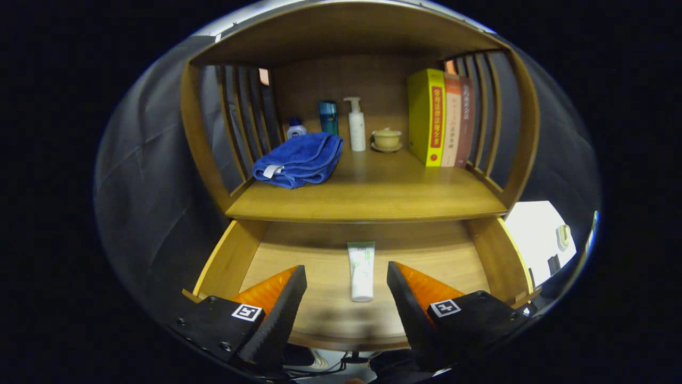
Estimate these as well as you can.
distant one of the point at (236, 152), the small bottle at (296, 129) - The small bottle at (296, 129)
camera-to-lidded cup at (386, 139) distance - 0.474 m
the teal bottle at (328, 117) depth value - 0.458 m
